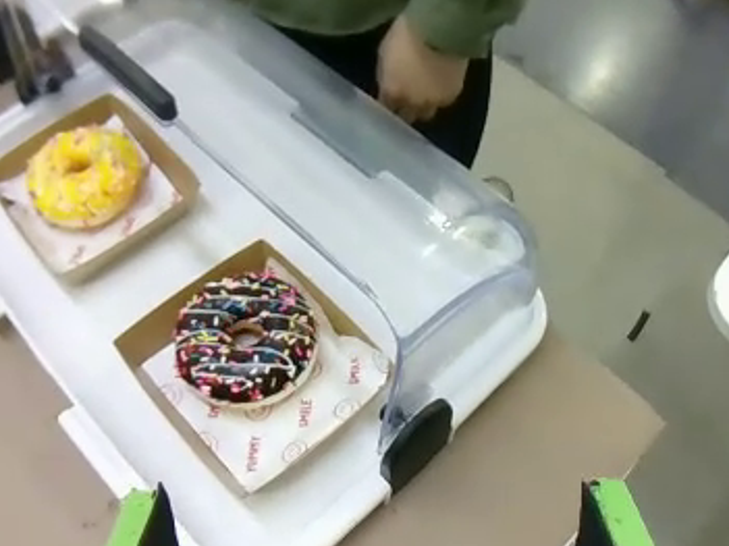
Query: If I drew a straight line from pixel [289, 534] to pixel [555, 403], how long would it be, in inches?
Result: 8.0
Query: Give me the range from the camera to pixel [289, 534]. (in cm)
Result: 44.3
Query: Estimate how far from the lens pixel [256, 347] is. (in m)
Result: 0.471
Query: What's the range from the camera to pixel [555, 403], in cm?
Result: 50.5
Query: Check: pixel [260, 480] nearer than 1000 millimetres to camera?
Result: Yes.
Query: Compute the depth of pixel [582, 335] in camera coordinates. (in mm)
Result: 1538
